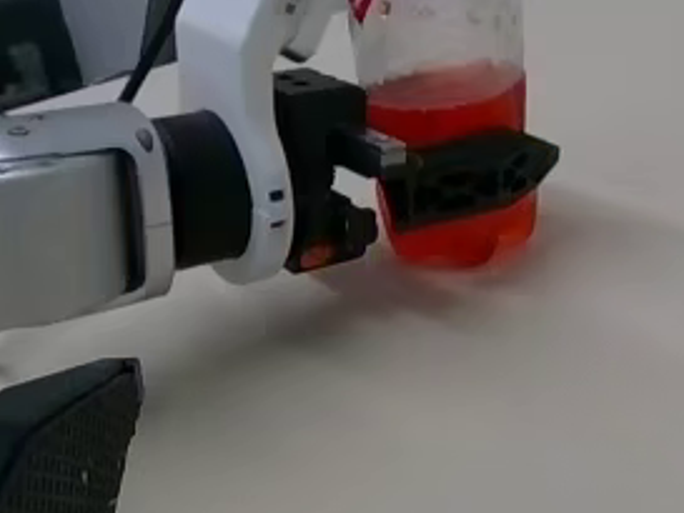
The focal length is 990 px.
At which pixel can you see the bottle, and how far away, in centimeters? column 437, row 43, 34.4 centimeters
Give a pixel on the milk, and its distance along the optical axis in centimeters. not found
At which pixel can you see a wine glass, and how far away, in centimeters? no wine glass visible
